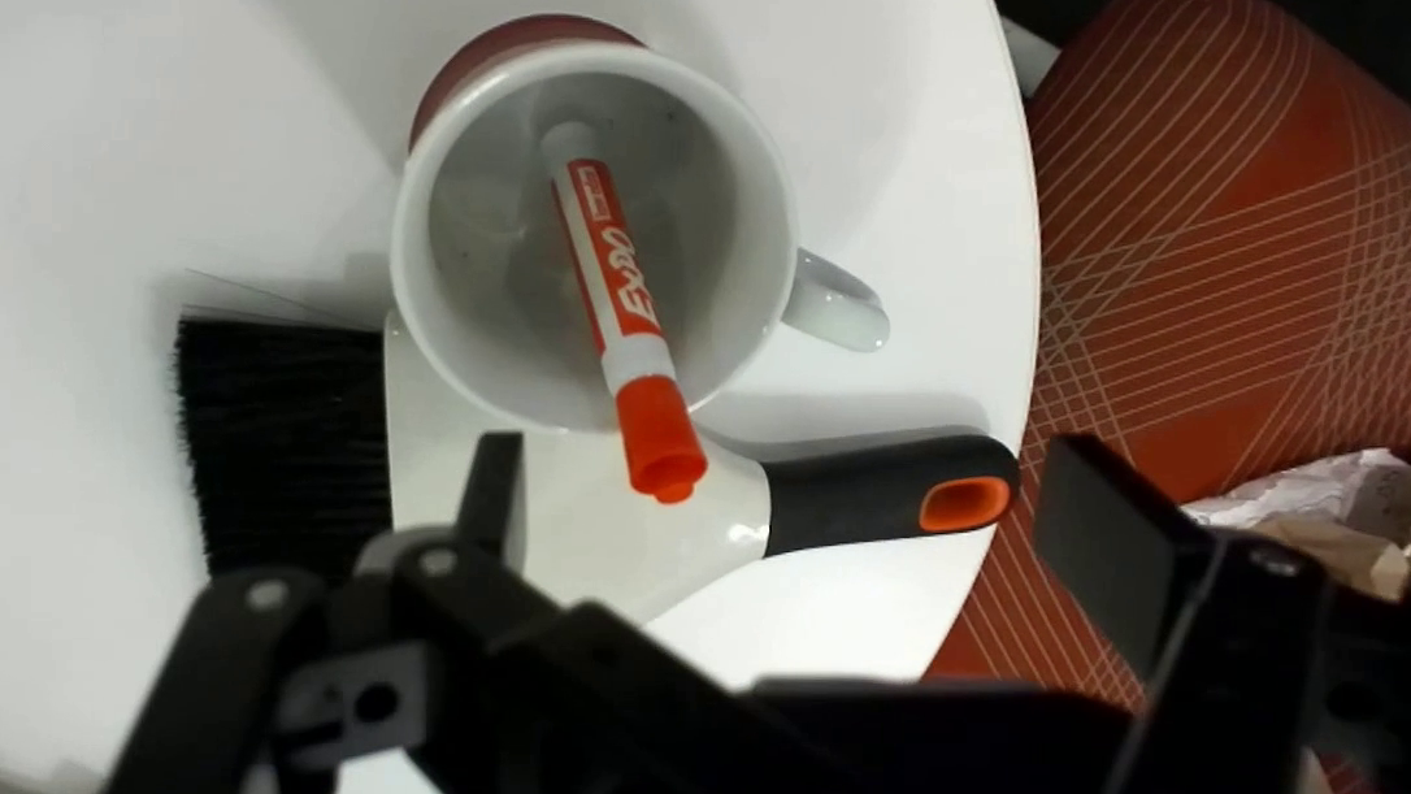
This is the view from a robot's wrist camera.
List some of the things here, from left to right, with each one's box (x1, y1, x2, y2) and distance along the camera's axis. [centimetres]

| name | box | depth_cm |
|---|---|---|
| black bristle brush | [175, 317, 391, 586] | 29.8 |
| white mug | [390, 16, 889, 431] | 29.4 |
| red dry erase marker | [542, 122, 707, 503] | 23.3 |

